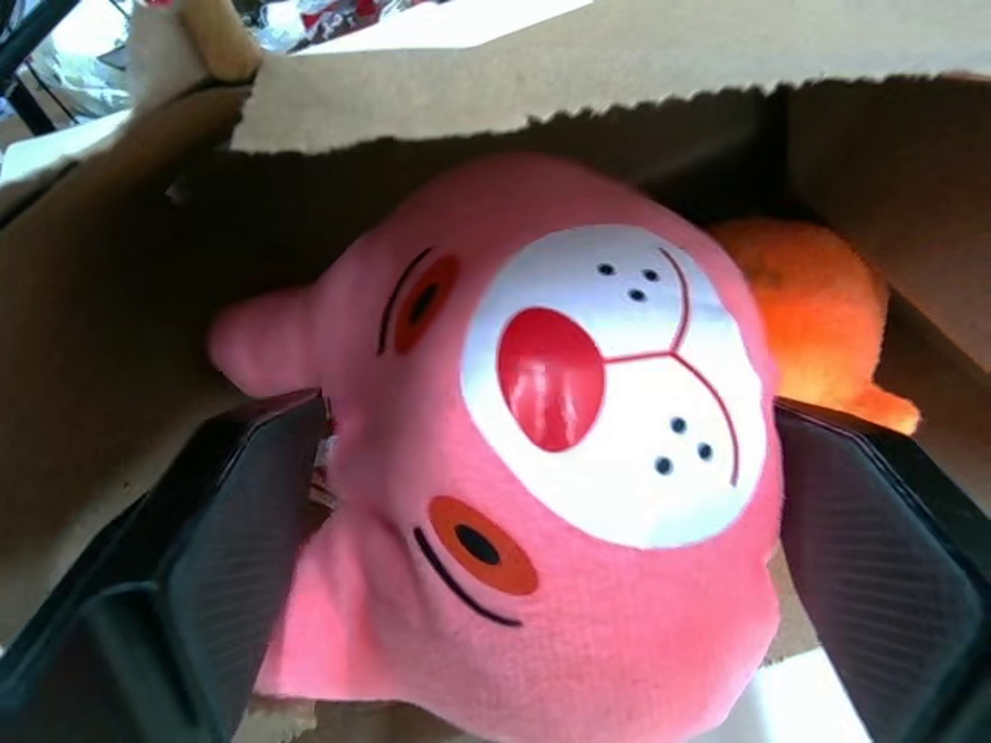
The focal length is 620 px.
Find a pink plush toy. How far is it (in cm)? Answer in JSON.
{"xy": [534, 352], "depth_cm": 7.3}
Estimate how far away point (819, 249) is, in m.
0.15
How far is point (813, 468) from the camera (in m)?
0.08
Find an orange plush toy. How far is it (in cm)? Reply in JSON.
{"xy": [821, 297], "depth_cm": 14.3}
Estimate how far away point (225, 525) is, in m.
0.07
